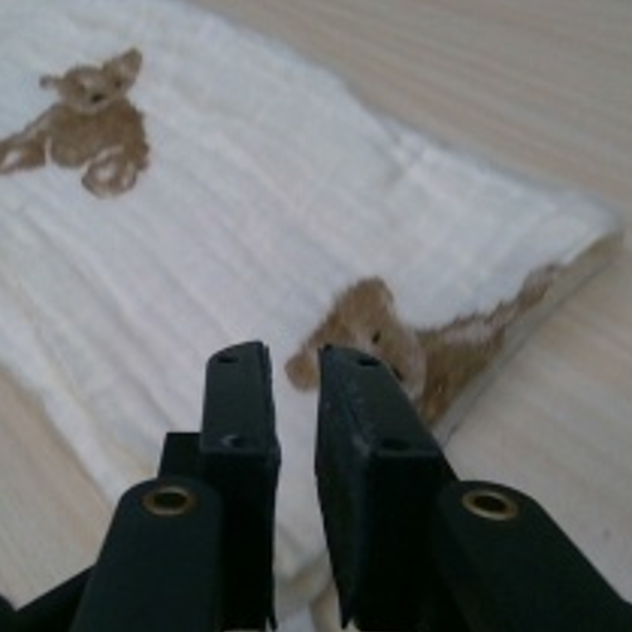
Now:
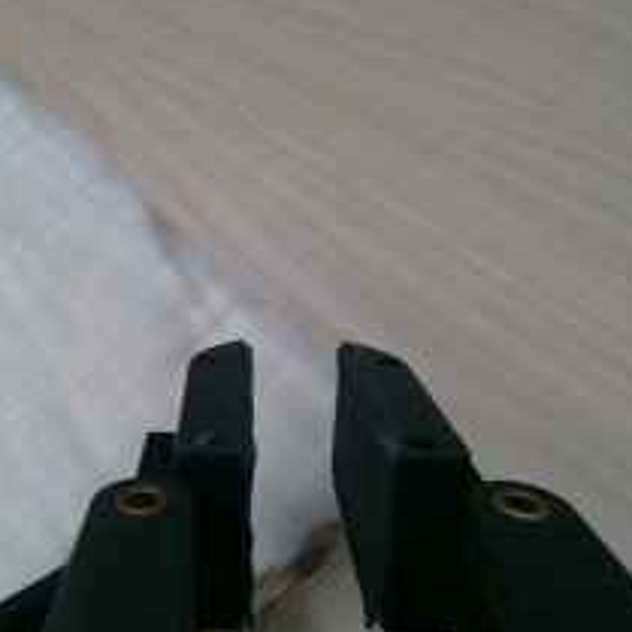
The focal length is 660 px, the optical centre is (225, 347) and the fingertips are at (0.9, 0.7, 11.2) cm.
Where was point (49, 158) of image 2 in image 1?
[253, 55]
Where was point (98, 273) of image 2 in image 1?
[311, 131]
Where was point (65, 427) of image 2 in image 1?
[302, 237]
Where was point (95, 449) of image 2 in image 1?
[331, 247]
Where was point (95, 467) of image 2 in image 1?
[335, 259]
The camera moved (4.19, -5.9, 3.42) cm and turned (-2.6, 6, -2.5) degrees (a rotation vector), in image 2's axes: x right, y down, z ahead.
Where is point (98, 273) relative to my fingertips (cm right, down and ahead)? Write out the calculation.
In image 1: (311, 131)
Lens distortion: small
With the camera's turn undone = (311, 131) rotated by (2.6, -6, 2.5) degrees = (252, 102)
Disparity in y = 102 - 273 = -171 px
Pixels from centre = 102 - 347 = -245 px
Depth = (focal length * move down - pixels from centre * move ahead) / disparity = (660 * (-5.9) - (-245) * 3.42) / (-171) = (-3894 - (-837.9)) / (-171) = -3056.1 / (-171) = 17.9 cm
Right of the camera = (x - centre x) * depth / focal length = (98 - 225) * 17.9 / 660 = -3.4 cm
Down from the camera = (y - centre y) * depth / focal length = (273 - 347) * 17.9 / 660 = -2.0 cm
Offset = (right, down, depth) - fingertips = (-3.4, -2.0, 17.9) - (0.9, 0.7, 11.2) = (-4.3, -2.7, 6.7) cm
If I closed now, would that point be between the fingertips? no
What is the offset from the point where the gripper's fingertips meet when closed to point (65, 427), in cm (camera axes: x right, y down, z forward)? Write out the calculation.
In image 1: (302, 237)
Lens distortion: small
With the camera's turn undone = (302, 237) rotated by (2.6, -6, 2.5) degrees = (238, 209)
Disparity in y = 209 - 427 = -218 px
Pixels from centre = 209 - 347 = -138 px
Depth = (focal length * move down - pixels from centre * move ahead) / disparity = (660 * (-5.9) - (-138) * 3.42) / (-218) = (-3894 - (-471.96)) / (-218) = -3422.04 / (-218) = 15.7 cm
Right of the camera = (x - centre x) * depth / focal length = (65 - 225) * 15.7 / 660 = -3.8 cm
Down from the camera = (y - centre y) * depth / focal length = (427 - 347) * 15.7 / 660 = 1.9 cm
Offset = (right, down, depth) - fingertips = (-3.8, 1.9, 15.7) - (0.9, 0.7, 11.2) = (-4.7, 1.2, 4.5) cm
If I closed now, would that point be between the fingertips? no
